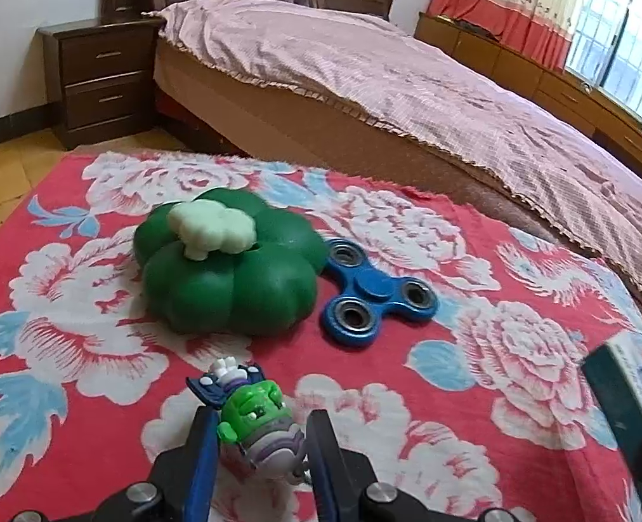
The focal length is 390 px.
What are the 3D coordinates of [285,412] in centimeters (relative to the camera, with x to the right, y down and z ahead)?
(-1.0, 4.6, 11.3)

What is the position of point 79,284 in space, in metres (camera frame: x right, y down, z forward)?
(-0.117, 0.008, 0.165)

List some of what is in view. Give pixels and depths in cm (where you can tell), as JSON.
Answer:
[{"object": "green clover-shaped toy", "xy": [226, 276], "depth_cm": 15.7}, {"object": "blue fidget spinner", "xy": [372, 295], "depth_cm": 19.6}, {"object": "bed", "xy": [431, 89]}]

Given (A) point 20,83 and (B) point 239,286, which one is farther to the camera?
(A) point 20,83

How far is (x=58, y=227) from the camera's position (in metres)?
0.192

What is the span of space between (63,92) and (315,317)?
4.926 feet

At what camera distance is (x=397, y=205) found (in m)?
0.298

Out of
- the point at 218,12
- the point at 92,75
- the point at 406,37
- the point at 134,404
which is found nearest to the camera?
the point at 134,404

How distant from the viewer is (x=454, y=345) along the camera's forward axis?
0.654ft

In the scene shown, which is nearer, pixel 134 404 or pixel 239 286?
pixel 134 404

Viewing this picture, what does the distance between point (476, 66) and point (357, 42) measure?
5.741 ft

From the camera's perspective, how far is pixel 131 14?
4.322 ft

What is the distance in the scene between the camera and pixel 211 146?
4.286 ft

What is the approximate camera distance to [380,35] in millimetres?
1865

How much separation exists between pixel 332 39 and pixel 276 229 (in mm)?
1523

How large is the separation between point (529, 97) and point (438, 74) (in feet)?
5.348

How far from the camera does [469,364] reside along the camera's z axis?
0.192 meters

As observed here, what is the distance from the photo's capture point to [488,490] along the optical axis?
13.7cm
